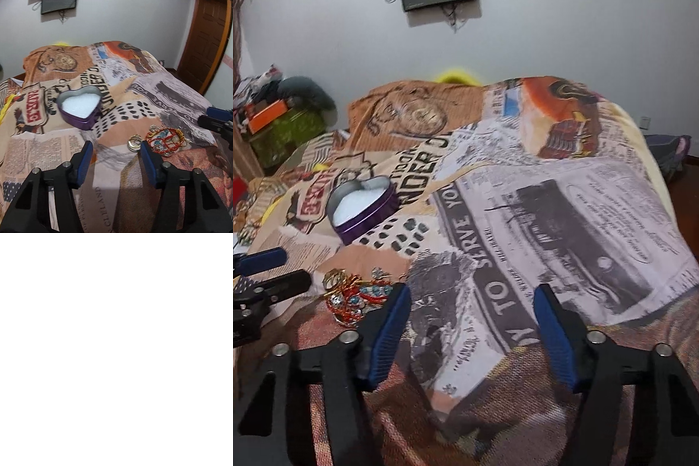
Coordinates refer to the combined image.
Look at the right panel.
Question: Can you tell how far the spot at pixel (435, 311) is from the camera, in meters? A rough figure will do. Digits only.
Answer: 0.16

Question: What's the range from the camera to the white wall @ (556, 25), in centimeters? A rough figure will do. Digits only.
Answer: 88

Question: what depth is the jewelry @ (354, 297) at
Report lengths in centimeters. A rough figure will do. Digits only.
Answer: 17

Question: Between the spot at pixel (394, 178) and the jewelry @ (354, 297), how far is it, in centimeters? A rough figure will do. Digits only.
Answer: 23

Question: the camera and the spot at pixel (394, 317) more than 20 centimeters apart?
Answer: nope

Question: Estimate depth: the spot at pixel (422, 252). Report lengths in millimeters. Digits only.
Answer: 207

